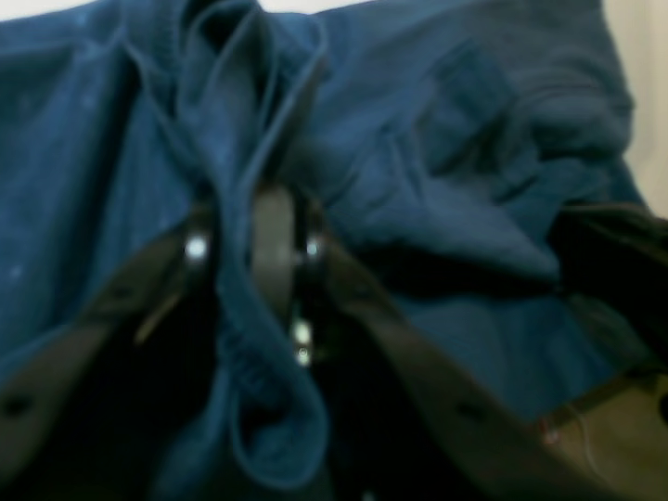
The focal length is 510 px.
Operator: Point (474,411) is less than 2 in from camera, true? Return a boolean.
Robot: false
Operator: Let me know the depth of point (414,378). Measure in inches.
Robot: 2.7 in
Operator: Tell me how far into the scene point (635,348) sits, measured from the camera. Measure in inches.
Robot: 9.0 in
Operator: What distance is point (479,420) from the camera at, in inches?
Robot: 2.5 in
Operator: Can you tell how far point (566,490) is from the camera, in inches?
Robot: 2.2 in
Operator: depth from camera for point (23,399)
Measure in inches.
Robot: 2.2 in
